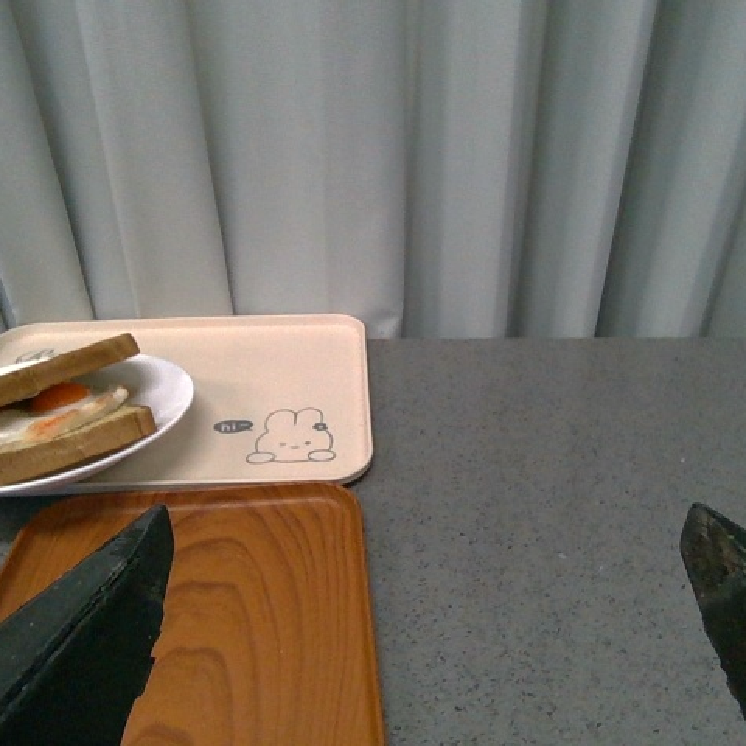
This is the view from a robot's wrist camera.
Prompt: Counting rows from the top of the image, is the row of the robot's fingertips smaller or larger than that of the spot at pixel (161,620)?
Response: smaller

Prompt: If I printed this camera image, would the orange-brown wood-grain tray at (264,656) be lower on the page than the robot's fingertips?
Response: yes

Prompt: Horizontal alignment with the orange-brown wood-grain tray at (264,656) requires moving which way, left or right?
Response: left

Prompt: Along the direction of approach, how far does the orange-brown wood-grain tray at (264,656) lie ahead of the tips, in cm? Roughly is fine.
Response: approximately 13 cm

